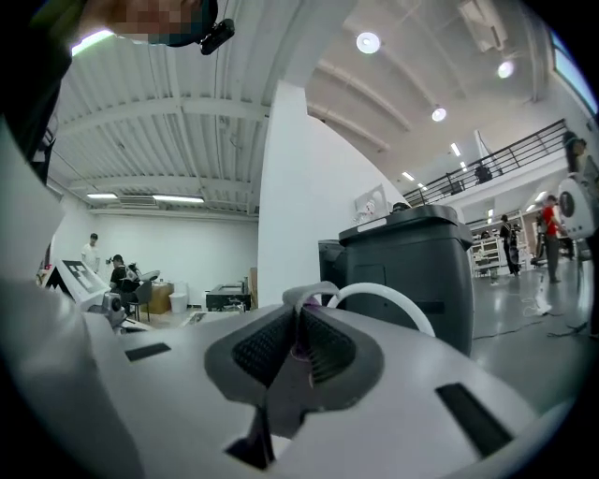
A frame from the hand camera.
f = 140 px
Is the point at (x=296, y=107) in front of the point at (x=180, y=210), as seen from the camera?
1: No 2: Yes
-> 2
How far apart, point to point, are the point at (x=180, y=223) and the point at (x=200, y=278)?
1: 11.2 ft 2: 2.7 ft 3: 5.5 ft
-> 3
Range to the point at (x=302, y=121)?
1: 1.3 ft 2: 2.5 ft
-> 2
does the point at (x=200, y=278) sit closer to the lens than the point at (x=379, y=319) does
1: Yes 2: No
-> 2
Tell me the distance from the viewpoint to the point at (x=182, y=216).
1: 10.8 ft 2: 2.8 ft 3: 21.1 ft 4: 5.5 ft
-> 1
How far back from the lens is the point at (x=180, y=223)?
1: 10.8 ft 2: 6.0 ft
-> 1
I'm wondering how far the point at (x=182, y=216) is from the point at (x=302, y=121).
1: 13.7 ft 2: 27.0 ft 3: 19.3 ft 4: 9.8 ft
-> 1
